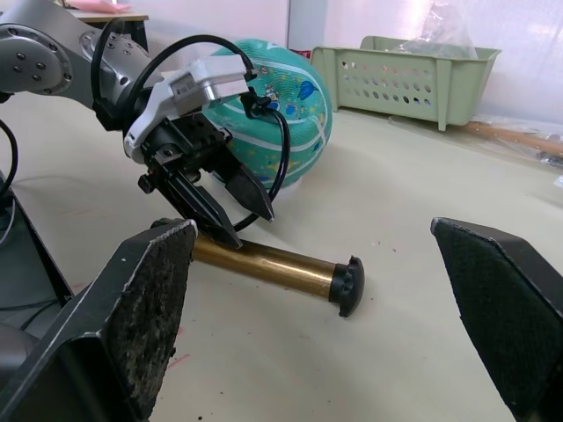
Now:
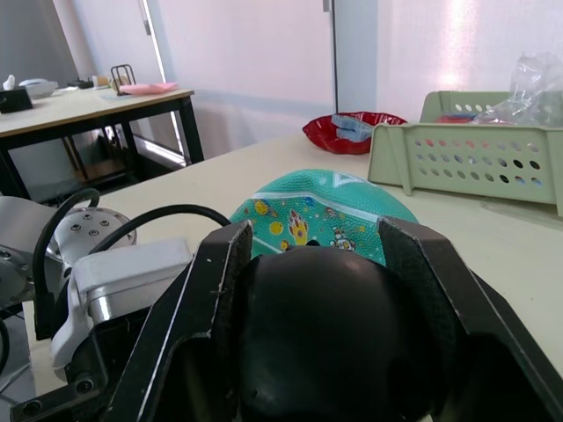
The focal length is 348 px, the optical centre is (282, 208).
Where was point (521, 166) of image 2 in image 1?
[418, 89]
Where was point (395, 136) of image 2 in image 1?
[328, 58]
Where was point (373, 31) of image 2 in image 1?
out of view
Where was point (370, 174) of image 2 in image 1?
hidden
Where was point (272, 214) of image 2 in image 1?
hidden
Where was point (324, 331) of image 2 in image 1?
on the gripper
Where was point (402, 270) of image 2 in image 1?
on the gripper
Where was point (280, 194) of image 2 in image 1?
hidden
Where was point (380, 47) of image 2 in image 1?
out of view
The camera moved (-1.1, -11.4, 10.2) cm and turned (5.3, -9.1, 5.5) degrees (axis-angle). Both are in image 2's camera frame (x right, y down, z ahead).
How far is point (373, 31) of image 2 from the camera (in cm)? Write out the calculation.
Match in image 1: out of view, so can't triangulate
Depth by eye ~ 86.4 cm
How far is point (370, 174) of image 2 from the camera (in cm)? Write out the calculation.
Match in image 1: hidden, so can't triangulate
Depth by eye ~ 58.1 cm
